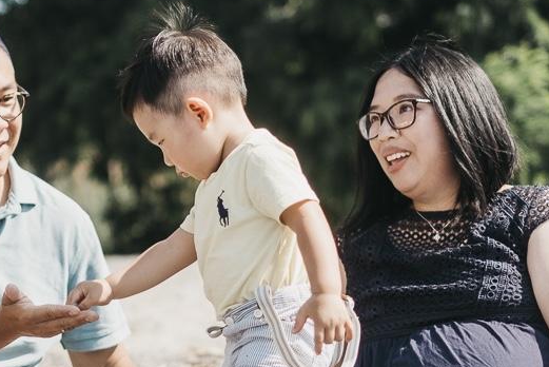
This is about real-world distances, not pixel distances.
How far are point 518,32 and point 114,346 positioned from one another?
404 inches

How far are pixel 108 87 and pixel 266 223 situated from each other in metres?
10.9

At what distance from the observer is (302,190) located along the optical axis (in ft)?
9.55

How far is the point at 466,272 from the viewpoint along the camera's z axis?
2.96 meters

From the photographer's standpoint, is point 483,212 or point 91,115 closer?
point 483,212

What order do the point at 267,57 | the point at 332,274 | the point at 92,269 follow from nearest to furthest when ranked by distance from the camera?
the point at 332,274 < the point at 92,269 < the point at 267,57

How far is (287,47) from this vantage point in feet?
43.3

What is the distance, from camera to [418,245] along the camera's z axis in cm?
303

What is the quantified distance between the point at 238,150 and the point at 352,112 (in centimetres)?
978

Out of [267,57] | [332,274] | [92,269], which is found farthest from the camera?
[267,57]

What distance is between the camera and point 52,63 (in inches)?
562

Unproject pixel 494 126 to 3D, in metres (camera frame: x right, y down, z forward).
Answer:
(0.54, -0.14, 3.04)

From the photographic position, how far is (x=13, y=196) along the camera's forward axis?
10.8 ft

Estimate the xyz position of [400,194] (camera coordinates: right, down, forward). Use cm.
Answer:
(33, 3, 317)

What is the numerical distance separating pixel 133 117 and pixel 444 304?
961 millimetres

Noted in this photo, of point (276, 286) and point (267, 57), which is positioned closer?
point (276, 286)

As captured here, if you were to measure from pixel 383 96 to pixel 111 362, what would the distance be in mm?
1098

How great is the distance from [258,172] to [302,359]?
462 millimetres

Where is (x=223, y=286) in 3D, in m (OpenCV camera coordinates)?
(-0.13, 0.26, 3.10)

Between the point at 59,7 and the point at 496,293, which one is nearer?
the point at 496,293

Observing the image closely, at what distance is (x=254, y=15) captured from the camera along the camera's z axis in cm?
1366

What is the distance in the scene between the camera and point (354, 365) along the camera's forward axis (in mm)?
3068

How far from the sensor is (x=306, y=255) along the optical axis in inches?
111
